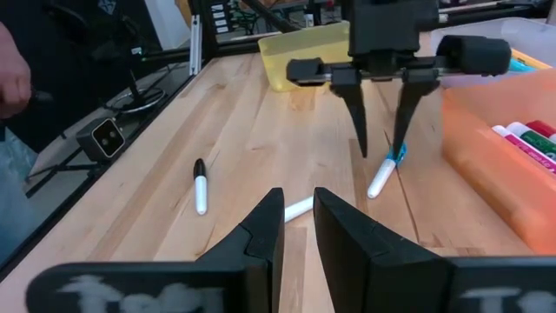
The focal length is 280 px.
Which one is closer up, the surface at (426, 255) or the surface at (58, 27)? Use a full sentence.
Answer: Out of the surface at (426, 255) and the surface at (58, 27), closest to the camera is the surface at (426, 255).
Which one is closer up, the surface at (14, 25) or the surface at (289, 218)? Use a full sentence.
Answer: Out of the surface at (14, 25) and the surface at (289, 218), closest to the camera is the surface at (289, 218).
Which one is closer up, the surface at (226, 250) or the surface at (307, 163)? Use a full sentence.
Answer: Out of the surface at (226, 250) and the surface at (307, 163), closest to the camera is the surface at (226, 250).
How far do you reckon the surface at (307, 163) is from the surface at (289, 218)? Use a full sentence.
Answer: A straight line from the surface at (307, 163) to the surface at (289, 218) would be 8.4 centimeters long.
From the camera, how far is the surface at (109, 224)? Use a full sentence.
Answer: The range from the camera to the surface at (109, 224) is 28.9 centimeters.
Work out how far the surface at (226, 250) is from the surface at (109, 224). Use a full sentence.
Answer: Taking depth into account, the surface at (226, 250) and the surface at (109, 224) are 28.4 centimeters apart.
